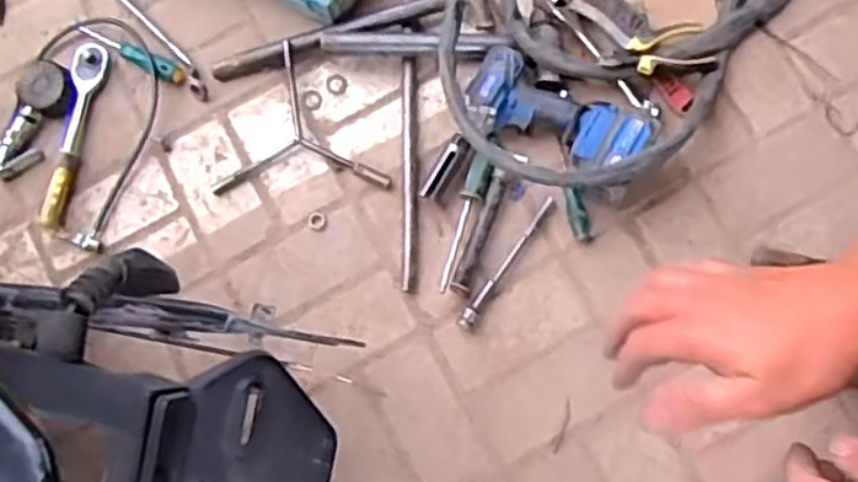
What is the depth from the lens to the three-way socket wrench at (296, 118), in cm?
105.5
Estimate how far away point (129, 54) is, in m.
1.08
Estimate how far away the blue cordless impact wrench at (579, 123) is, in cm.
101.6
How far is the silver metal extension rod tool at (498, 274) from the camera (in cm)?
101.6
